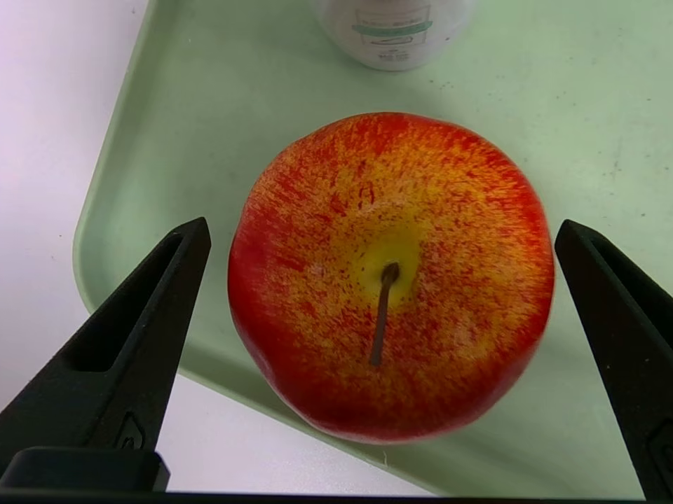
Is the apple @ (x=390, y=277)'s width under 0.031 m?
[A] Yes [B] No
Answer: [B] No
